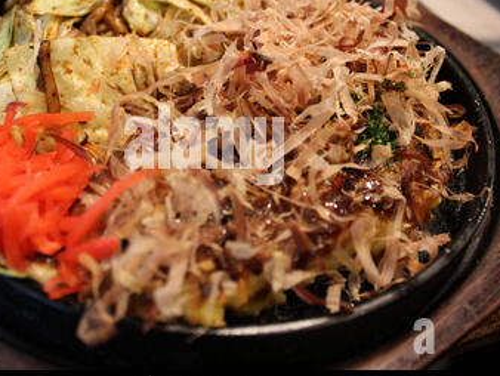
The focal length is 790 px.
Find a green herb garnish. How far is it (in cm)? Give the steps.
Location: (376, 131)
Opposite edges: (366, 157), (379, 104)
Apparent span = sqrt((379 - 366)^2 + (157 - 104)^2) = 55 px
True span ≈ 2.3 cm
Depth = focal length * true span / apparent span = 790 * 2.3 / 55 = 33.0 cm
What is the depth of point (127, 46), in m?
0.363
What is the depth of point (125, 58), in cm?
36.2
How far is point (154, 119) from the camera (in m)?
0.338
